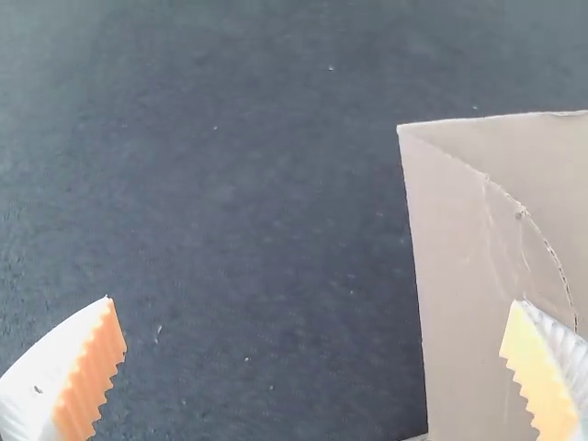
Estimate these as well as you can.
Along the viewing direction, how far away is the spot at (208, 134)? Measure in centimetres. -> From the viewpoint of this photo, the spot at (208, 134) is 35.4 centimeters away.
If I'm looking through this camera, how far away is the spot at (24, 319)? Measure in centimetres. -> Seen from the camera, the spot at (24, 319) lies at a depth of 28.1 centimeters.
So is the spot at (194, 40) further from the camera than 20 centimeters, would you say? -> Yes.
